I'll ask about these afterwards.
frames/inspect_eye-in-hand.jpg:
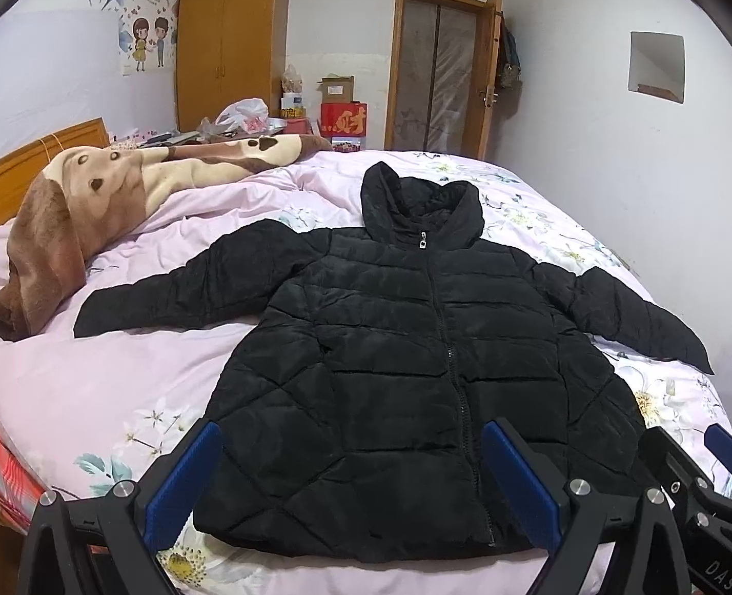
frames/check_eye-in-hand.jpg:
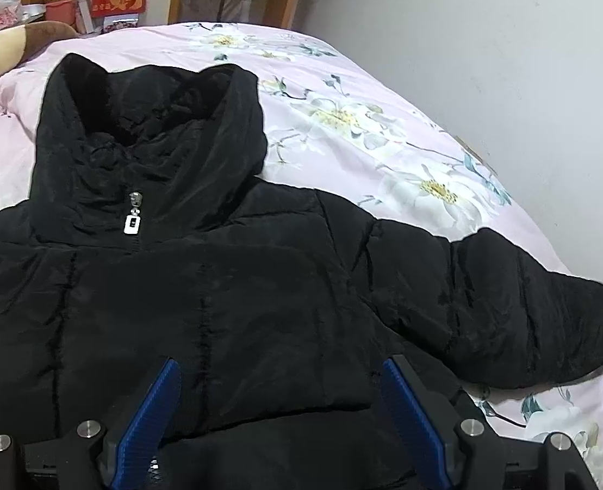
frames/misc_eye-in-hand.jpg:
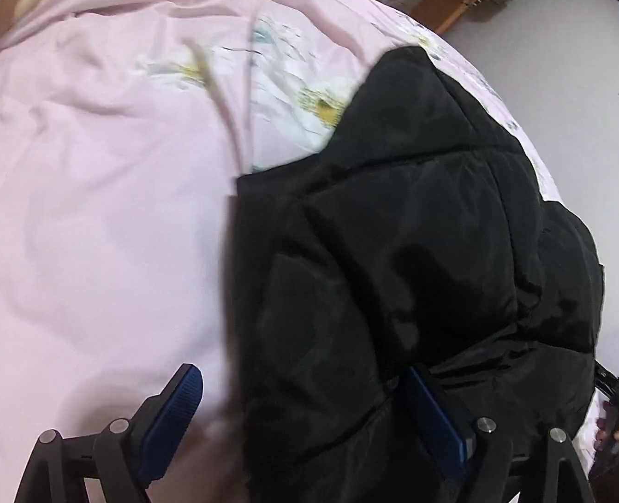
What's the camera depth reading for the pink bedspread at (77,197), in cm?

12.7

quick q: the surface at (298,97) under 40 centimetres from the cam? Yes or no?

Yes

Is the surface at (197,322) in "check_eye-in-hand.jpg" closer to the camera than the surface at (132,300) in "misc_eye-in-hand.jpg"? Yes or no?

No

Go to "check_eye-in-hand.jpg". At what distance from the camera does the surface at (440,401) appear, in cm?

8.2

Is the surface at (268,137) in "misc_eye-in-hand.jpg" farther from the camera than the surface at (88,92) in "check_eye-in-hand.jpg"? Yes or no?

No

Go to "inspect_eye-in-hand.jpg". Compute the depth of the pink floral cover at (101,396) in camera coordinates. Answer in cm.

27.8

